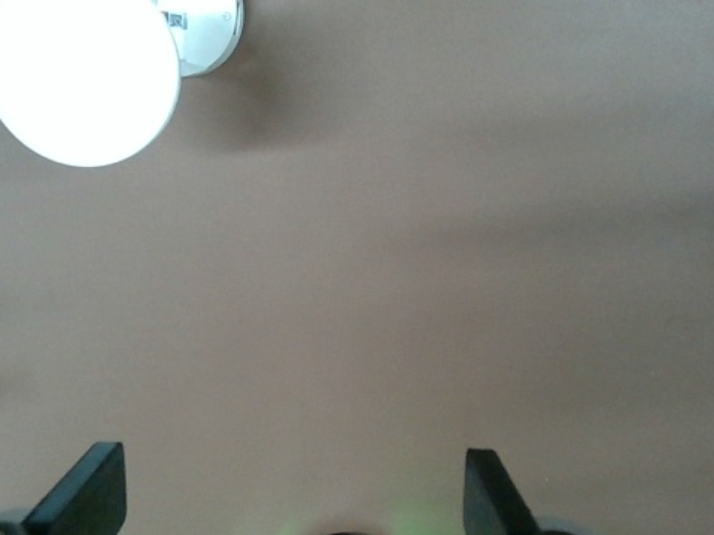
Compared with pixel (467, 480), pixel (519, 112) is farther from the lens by 42.0 centimetres.
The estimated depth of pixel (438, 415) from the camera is 67.2 centimetres.
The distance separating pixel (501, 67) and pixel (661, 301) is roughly 30.6 centimetres.
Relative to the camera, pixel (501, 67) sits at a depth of 55.4 centimetres.
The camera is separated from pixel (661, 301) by 63.3 centimetres.
